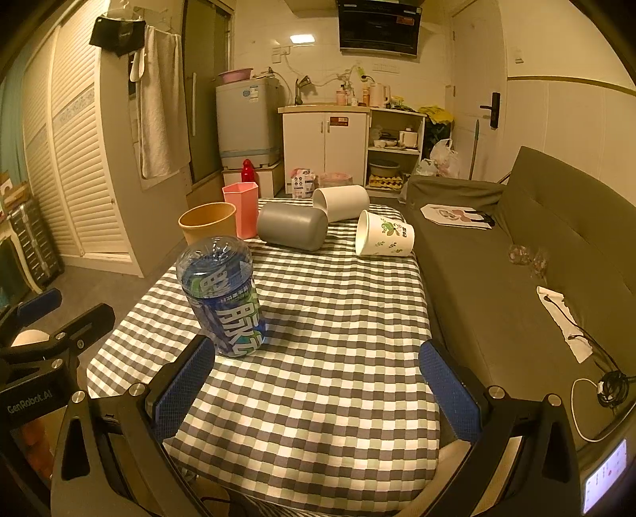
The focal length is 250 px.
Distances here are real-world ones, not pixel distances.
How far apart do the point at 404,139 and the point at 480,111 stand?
0.78 m

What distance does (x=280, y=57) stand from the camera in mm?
1712

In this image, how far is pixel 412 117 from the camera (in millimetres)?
1794

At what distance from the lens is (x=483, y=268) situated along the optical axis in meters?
0.69

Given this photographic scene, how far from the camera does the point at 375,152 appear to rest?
2.00 meters

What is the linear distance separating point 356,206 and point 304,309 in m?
0.26

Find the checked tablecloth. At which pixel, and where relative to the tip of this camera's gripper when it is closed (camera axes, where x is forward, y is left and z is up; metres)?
(338,318), offset (0.151, -0.023, -0.023)

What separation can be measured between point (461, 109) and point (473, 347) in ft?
6.68

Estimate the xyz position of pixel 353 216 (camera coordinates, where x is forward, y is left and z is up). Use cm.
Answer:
(48.7, -7.3, 10.2)

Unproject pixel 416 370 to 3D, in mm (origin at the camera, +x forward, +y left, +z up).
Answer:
(214, -98, -102)

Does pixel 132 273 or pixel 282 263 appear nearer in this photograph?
pixel 282 263

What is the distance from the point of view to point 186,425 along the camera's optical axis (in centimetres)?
16.1

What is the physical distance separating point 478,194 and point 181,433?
141.2 centimetres

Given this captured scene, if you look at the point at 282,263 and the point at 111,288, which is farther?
the point at 111,288

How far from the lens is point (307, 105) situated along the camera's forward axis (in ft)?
5.55

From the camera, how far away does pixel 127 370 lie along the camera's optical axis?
0.20 meters

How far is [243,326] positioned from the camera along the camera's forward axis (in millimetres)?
215

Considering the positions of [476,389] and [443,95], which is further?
[443,95]
